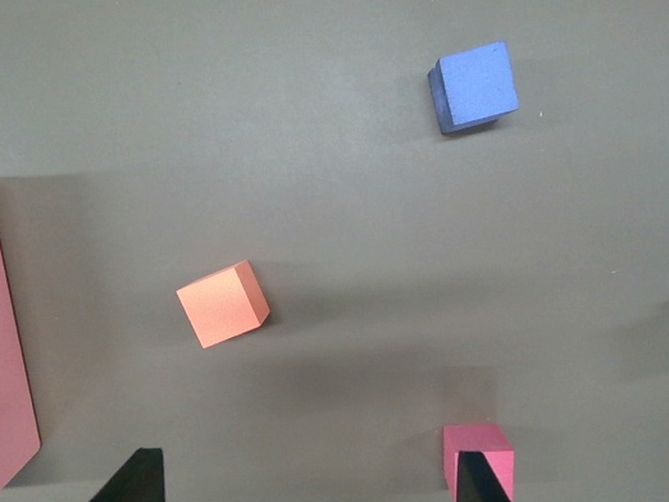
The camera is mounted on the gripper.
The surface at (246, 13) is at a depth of four hundred eighty-six millimetres.
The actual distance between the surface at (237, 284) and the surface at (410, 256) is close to one hundred seventy-seven millimetres.
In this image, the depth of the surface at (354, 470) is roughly five hundred thirty-nine millimetres.
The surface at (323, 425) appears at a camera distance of five hundred thirty-four millimetres.
